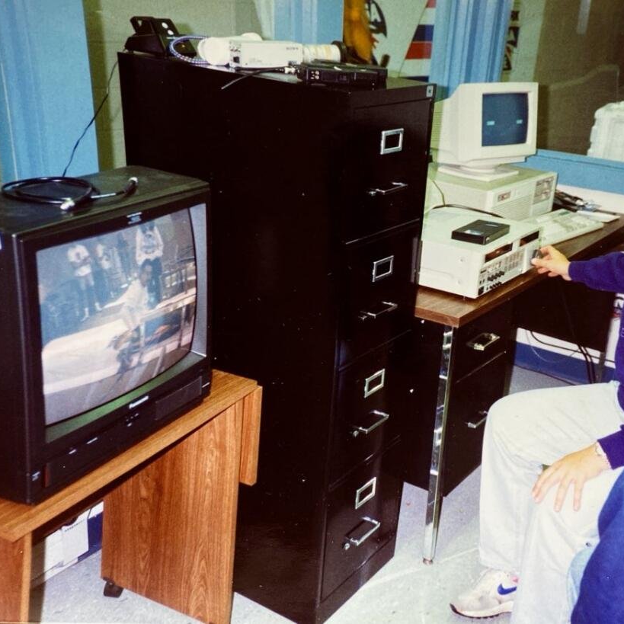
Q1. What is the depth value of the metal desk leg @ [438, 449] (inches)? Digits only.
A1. 112.2

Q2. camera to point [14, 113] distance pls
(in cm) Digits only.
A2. 243.0

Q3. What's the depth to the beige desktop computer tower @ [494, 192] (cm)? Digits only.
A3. 320.9

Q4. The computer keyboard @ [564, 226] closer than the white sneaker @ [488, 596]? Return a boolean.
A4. False

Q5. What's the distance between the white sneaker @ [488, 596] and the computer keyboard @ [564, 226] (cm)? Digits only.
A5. 124.6

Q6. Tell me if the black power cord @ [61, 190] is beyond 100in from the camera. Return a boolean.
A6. False

